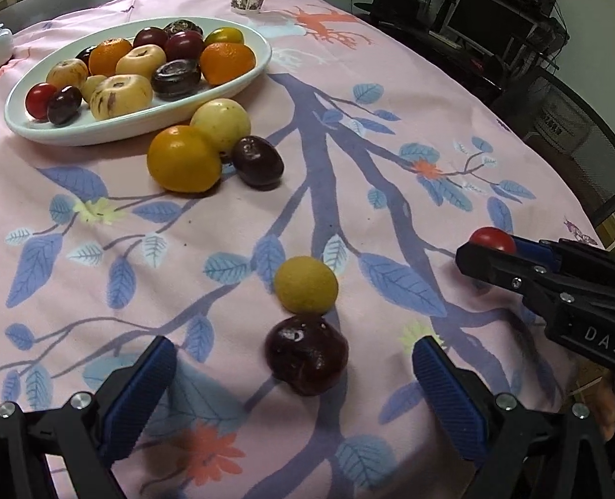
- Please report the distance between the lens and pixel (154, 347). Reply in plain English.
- It's roughly 9 cm from the lens.
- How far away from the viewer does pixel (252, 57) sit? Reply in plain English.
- Roughly 21 cm from the viewpoint.
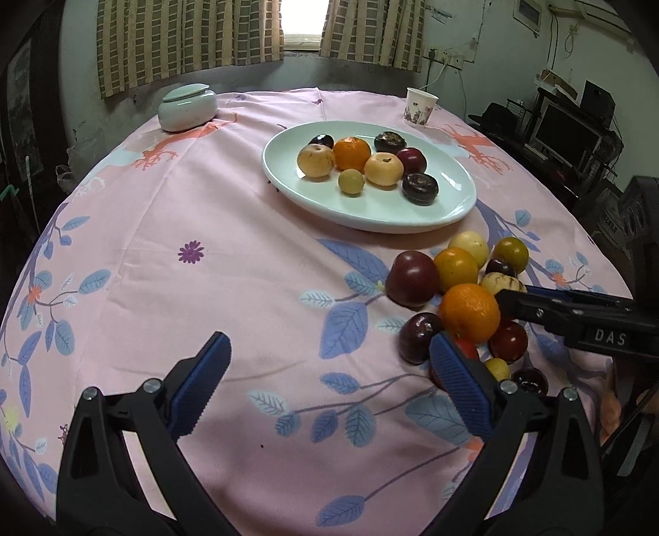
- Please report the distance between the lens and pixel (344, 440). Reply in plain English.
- It's roughly 12 cm from the lens.
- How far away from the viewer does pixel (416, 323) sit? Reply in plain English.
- Roughly 14 cm from the viewpoint.
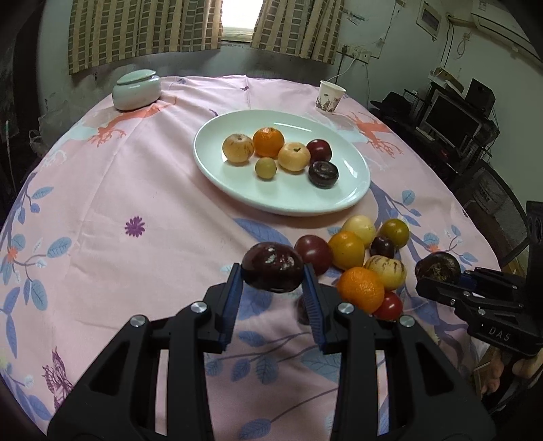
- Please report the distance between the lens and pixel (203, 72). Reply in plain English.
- It's roughly 91 cm from the lens.
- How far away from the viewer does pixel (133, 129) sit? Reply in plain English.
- Roughly 31 cm from the viewpoint.
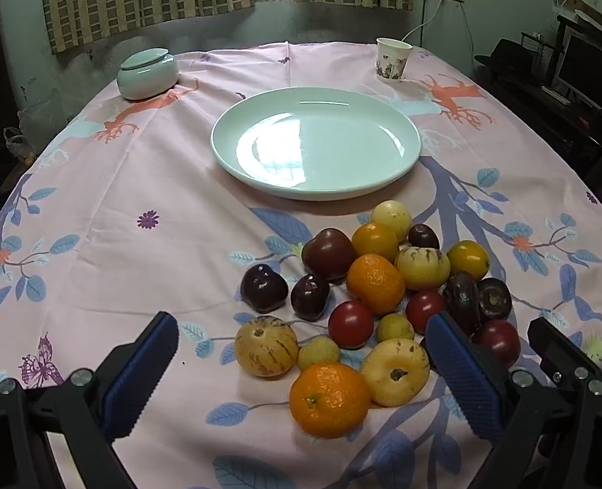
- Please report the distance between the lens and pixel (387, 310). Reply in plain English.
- It's roughly 21 cm from the lens.
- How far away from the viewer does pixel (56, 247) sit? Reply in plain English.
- Roughly 27 cm from the viewpoint.
